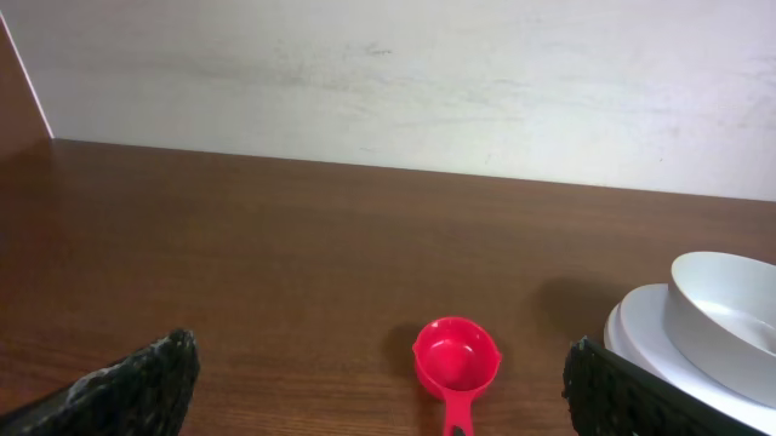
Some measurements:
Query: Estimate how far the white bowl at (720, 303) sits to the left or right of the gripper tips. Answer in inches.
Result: right by 10.5 inches
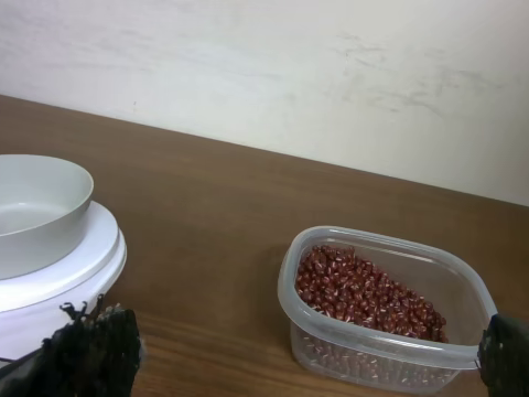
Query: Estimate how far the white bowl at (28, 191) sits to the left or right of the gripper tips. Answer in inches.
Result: left by 10.0 inches
